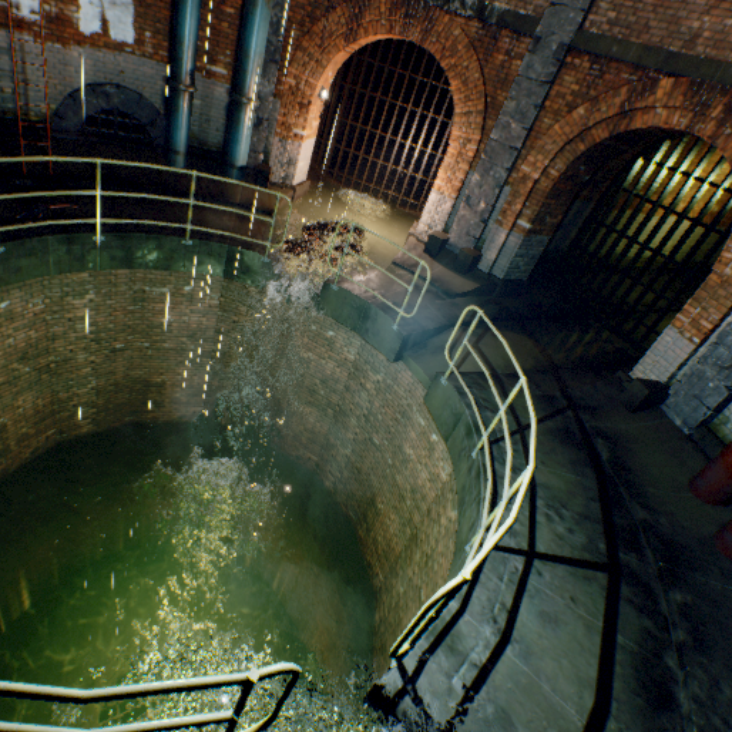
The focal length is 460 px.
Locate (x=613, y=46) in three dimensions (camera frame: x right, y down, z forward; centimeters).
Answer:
(414, -540, 760)

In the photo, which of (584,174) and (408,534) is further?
(584,174)

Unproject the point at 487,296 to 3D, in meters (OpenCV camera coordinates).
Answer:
(2.66, -1.56, 10.16)

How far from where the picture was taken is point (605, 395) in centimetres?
774

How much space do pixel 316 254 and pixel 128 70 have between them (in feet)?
17.3

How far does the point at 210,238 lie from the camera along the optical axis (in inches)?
325

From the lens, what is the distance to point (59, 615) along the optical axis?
1214 centimetres

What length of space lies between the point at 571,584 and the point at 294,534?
9150 millimetres

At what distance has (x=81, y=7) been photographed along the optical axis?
7.72m

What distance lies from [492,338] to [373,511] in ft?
14.1

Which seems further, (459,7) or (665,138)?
(665,138)

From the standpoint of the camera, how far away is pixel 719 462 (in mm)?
5983

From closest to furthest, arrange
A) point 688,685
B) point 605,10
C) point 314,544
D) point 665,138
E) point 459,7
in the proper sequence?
point 688,685, point 605,10, point 459,7, point 665,138, point 314,544

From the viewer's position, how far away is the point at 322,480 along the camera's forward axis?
11090 millimetres

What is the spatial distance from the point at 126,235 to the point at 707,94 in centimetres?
937

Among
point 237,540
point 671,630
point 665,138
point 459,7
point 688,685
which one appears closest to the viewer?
point 688,685

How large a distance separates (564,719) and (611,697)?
22.0 inches

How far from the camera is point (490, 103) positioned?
9.07 meters

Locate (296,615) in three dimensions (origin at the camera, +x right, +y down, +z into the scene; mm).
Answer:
(-2038, 7178, 13525)

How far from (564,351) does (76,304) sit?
31.3 ft

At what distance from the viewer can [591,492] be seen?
19.8 feet

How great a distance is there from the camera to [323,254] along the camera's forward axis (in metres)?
9.77

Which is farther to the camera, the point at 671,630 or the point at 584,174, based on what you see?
the point at 584,174
